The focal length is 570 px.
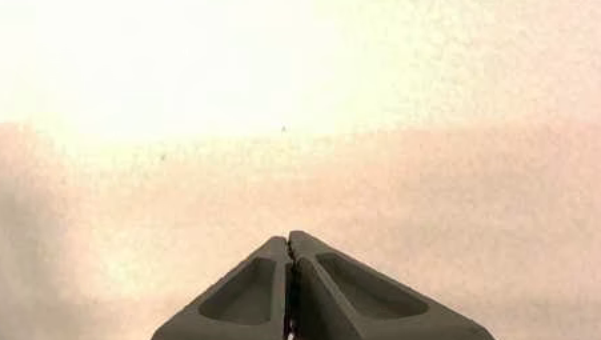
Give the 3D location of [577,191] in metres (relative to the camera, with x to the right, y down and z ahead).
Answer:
(0.116, 0.009, 0.248)

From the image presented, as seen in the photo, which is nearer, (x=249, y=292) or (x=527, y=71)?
(x=249, y=292)

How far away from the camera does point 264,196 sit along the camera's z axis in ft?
0.811

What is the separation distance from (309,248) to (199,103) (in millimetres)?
144

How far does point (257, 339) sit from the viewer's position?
3.24 inches

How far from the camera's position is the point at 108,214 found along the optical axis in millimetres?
246

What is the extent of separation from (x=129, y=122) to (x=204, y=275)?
77 mm

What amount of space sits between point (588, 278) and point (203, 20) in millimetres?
200

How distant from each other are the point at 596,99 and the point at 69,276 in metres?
0.241

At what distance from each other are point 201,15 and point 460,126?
0.419 feet

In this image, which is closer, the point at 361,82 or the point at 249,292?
the point at 249,292

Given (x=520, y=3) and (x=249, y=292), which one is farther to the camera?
(x=520, y=3)

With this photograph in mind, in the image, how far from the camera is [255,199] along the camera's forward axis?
0.810 ft

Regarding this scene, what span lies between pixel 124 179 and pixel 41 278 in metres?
0.056

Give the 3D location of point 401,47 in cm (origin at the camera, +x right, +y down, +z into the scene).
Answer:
(4.5, -5.6, 25.9)

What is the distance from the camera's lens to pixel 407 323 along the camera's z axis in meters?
0.089

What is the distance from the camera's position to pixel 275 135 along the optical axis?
0.252m

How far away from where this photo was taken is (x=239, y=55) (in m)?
0.258

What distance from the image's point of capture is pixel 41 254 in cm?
24.3

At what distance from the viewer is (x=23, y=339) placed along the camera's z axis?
237 mm

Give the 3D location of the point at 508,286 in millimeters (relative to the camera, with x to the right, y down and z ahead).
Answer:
(85, 47, 241)
